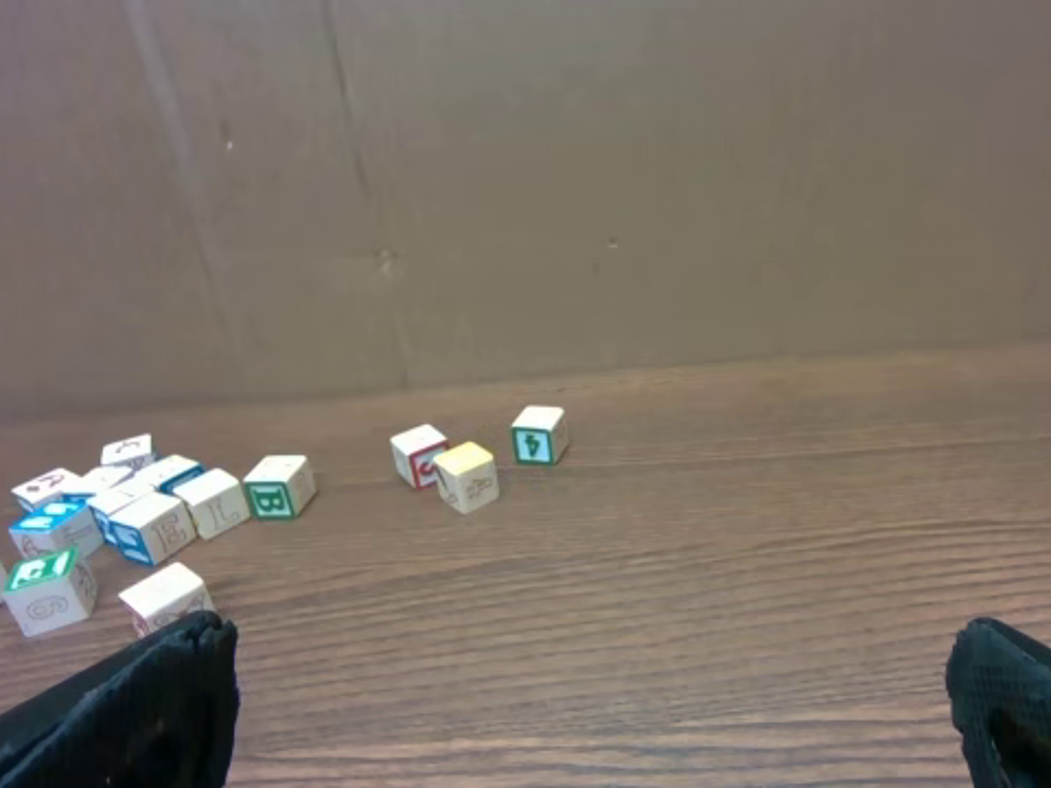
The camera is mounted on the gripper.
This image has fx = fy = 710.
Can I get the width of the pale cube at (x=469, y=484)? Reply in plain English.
The width across the pale cube at (x=469, y=484) works out to 3.8 centimetres.
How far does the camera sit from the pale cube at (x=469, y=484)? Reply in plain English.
The image puts the pale cube at (x=469, y=484) at a depth of 44.9 centimetres.
